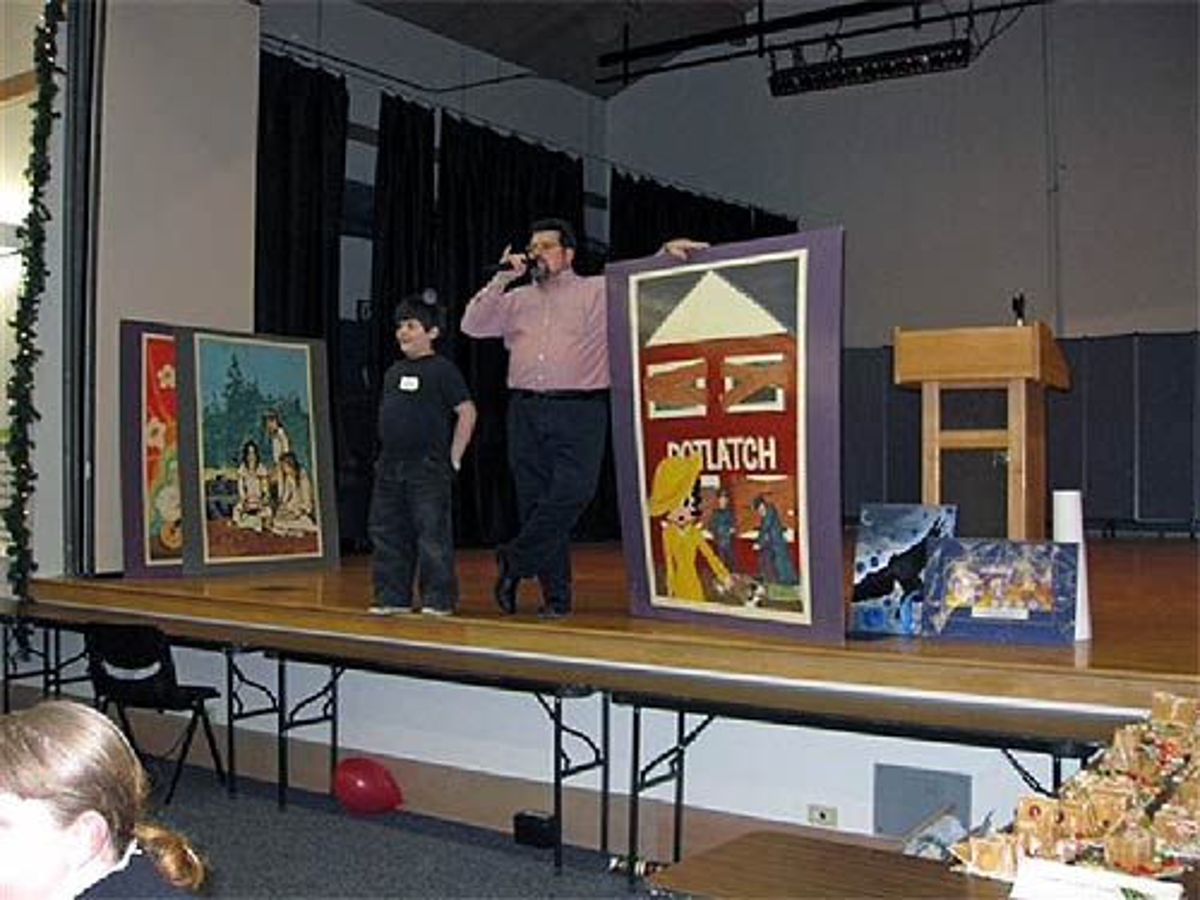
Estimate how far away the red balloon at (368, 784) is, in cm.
461.3
